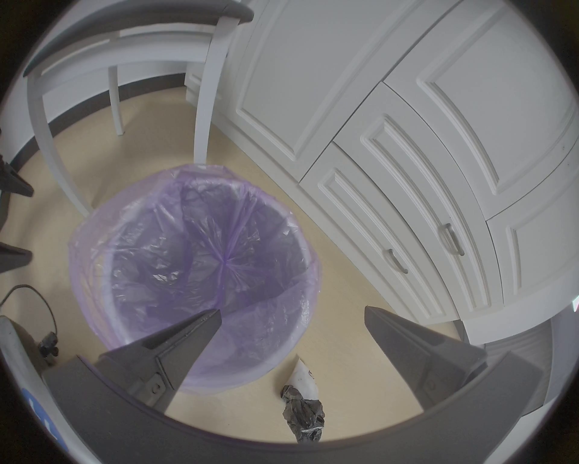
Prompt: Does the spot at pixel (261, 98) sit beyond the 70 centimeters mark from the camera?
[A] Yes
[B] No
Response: B

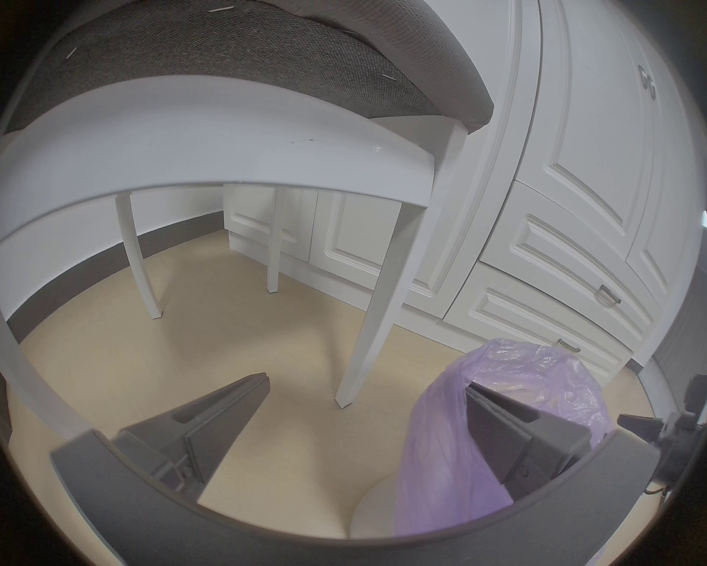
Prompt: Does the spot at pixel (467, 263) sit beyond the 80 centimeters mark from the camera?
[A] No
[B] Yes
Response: A

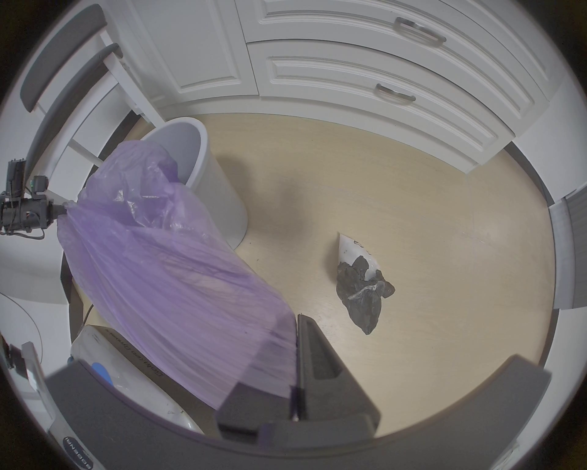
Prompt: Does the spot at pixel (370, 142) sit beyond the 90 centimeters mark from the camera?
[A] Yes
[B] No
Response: B

